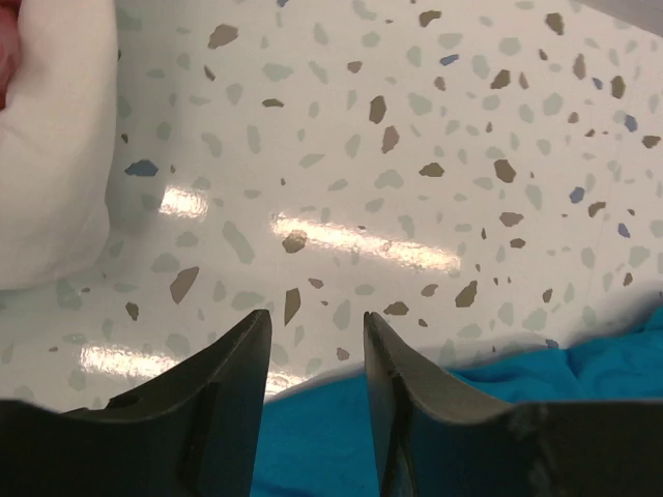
Tell me how far into the scene the surface at (17, 339) sits, measured from the camera.
The depth is 9.8 in.
Tell me the distance between the camera and the surface at (251, 386).
It's about 4.3 in away.
In three-dimensional space, how far apart are the surface at (379, 199) and the surface at (253, 275)?
~4.2 in
What is the distance between the camera and the surface at (46, 429)?
1.4 in.
